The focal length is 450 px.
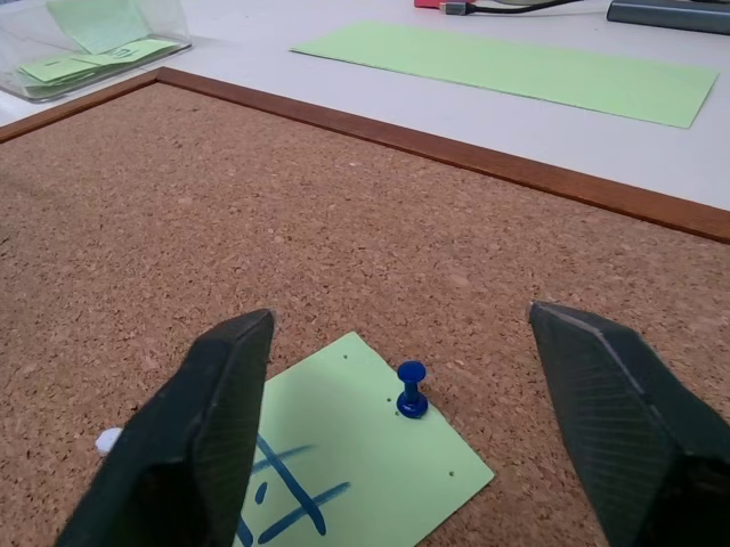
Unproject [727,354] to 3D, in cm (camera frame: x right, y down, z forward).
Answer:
(9.8, 2.1, 11.8)

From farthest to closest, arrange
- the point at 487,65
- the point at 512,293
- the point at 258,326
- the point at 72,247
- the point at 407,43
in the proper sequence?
1. the point at 407,43
2. the point at 487,65
3. the point at 72,247
4. the point at 512,293
5. the point at 258,326

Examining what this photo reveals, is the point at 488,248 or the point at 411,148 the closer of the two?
the point at 488,248

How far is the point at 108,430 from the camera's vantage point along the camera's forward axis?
11.4cm

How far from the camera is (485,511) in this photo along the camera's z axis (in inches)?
3.75

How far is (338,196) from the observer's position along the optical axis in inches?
7.30

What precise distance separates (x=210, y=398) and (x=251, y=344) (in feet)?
0.07

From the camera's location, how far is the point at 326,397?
0.12 m

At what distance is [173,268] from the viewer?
15.9 centimetres

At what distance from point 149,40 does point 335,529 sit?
420 mm

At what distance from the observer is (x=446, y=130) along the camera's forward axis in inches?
9.11

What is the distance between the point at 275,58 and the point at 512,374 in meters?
0.30

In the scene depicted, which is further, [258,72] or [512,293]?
[258,72]

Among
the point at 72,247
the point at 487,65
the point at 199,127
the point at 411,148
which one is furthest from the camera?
the point at 487,65

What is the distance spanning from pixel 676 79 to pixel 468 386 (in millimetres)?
265

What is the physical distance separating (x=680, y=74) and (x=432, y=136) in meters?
0.18

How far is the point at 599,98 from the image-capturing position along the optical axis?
0.25 m

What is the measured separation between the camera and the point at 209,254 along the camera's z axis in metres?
0.16

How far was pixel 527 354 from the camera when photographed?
123 mm

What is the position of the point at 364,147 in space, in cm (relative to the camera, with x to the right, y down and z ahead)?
(0.2, -6.2, 21.5)

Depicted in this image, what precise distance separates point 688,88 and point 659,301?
0.20 metres

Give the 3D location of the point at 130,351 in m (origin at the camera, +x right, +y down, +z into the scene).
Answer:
(-0.068, 0.022, 0.133)

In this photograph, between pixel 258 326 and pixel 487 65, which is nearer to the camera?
pixel 258 326
